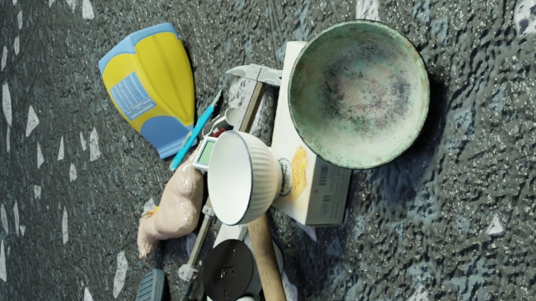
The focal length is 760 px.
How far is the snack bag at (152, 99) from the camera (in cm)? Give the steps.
Edges: (125, 36), (180, 147)
Physical span ≈ 21.4 cm
Span in pixels = sqrt((180 - 125)^2 + (147 - 36)^2) = 124 px
Distance = focal length * physical span / span in pixels = 760 * 21.4 / 124 = 131.2 cm
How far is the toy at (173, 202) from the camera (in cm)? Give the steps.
Edges: (198, 146), (140, 258)
Physical span ≈ 22.0 cm
Span in pixels = sqrt((198 - 140)^2 + (258 - 146)^2) = 126 px
Distance = focal length * physical span / span in pixels = 760 * 22.0 / 126 = 132.7 cm
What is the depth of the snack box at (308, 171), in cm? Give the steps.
Edges: (304, 41), (312, 226)
Physical span ≈ 22.6 cm
Span in pixels = sqrt((312 - 304)^2 + (226 - 41)^2) = 185 px
Distance = focal length * physical span / span in pixels = 760 * 22.6 / 185 = 92.8 cm
